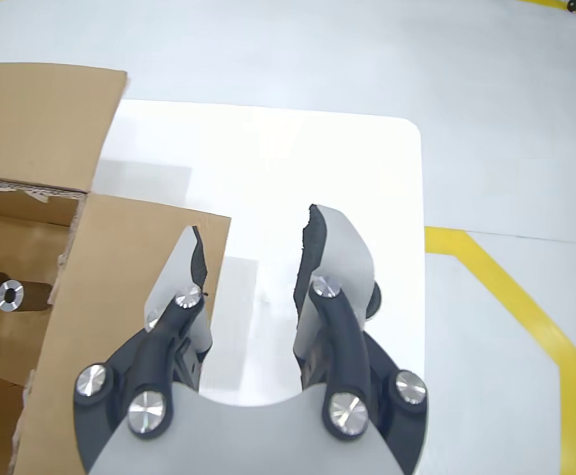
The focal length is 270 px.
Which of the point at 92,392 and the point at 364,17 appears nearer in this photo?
the point at 92,392

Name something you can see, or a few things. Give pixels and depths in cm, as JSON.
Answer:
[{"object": "silver-capped cylinder", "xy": [9, 295], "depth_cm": 27.1}, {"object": "table", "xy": [252, 230], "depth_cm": 36.4}]

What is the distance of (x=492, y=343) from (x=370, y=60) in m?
1.273

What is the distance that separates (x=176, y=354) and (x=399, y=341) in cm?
32.4

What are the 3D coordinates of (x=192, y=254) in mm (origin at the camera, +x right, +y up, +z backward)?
(-39, -7, -103)

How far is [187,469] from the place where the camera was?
4.7 cm

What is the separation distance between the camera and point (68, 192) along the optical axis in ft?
0.645

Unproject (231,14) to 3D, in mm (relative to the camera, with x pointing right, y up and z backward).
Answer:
(-305, 1209, -1327)

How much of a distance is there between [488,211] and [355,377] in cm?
124.1

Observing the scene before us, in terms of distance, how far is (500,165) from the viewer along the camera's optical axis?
1.105 meters

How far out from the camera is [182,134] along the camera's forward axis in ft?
1.300

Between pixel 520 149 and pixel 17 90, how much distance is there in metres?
1.551

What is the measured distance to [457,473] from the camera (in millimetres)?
812

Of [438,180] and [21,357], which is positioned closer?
[21,357]

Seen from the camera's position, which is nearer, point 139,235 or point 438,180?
point 139,235

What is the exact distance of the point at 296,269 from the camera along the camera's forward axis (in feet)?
1.162

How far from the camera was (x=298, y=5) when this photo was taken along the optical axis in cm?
134.7

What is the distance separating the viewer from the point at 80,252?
0.600 feet
